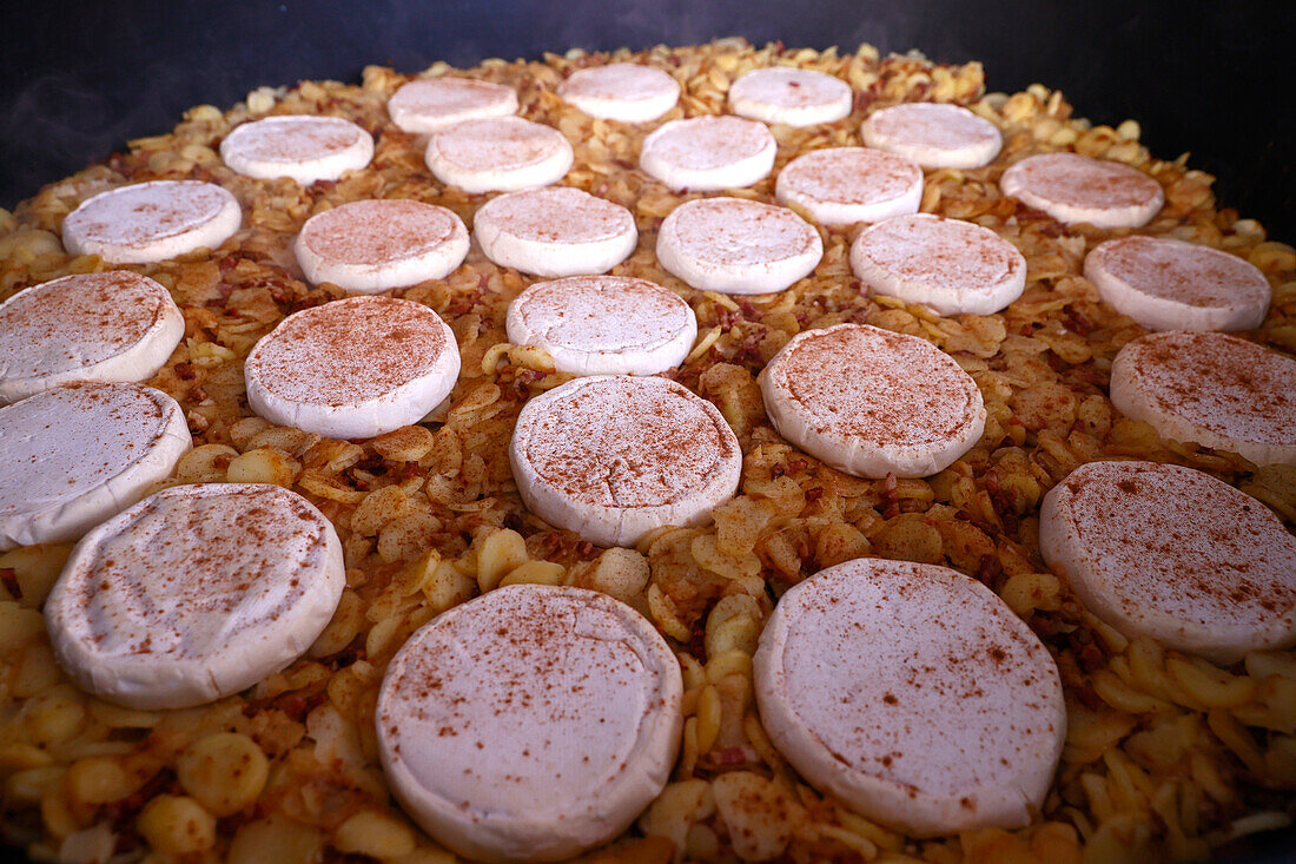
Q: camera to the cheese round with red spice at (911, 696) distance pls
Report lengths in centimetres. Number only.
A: 38.6
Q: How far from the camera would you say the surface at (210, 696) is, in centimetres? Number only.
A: 38.4
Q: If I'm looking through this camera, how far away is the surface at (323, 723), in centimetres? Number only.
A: 38.3
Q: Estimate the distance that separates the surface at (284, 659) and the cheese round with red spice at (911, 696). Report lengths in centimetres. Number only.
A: 23.3
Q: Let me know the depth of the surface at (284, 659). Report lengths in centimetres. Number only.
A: 39.8
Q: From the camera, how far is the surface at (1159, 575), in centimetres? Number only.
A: 42.6
